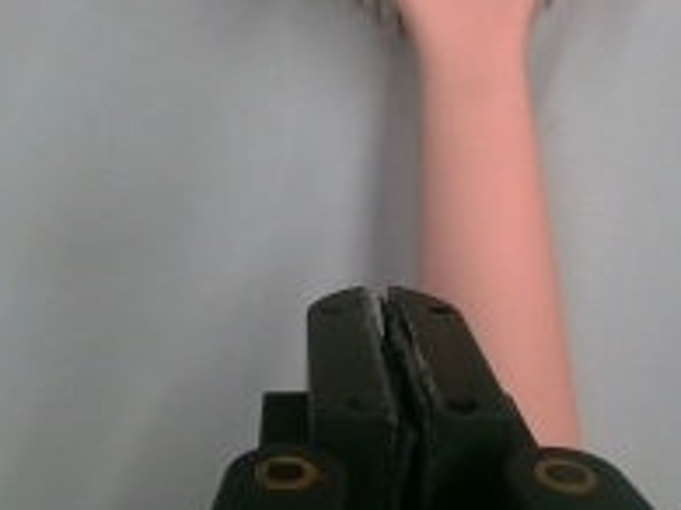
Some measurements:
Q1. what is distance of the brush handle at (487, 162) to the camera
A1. 133 mm.

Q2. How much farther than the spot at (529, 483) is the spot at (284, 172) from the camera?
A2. 102 mm.

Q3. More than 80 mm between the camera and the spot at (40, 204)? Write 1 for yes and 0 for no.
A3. 1

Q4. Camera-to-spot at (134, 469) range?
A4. 160 mm.

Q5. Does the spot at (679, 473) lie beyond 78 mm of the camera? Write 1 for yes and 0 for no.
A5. 1

